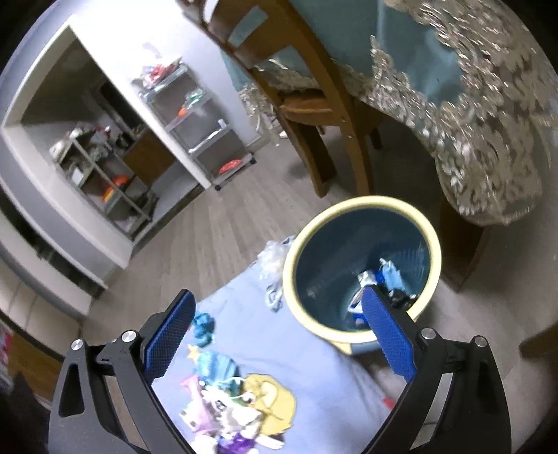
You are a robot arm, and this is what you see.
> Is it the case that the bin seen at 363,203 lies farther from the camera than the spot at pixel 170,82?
no
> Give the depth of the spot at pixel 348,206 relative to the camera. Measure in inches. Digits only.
15.5
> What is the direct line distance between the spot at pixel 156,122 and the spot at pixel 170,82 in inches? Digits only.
12.7
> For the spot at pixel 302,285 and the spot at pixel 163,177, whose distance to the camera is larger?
spot at pixel 163,177
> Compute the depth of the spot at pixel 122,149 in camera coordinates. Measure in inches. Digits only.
97.5
